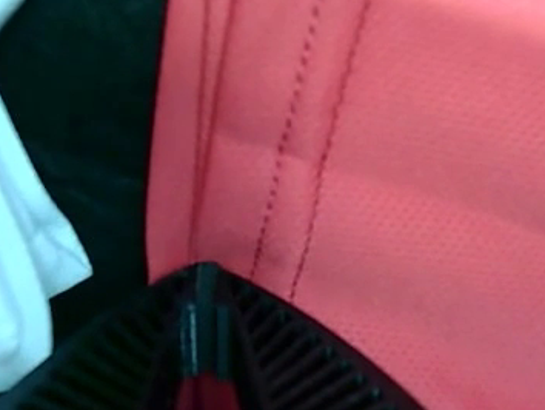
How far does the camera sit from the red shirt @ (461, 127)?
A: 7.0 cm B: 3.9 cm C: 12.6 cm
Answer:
C
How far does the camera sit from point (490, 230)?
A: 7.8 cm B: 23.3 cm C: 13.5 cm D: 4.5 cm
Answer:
C
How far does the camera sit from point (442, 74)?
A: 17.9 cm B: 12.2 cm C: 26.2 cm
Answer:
B
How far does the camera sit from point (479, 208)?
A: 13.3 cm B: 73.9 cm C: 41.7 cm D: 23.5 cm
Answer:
A
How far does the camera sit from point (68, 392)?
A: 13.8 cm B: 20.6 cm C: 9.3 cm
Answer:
C
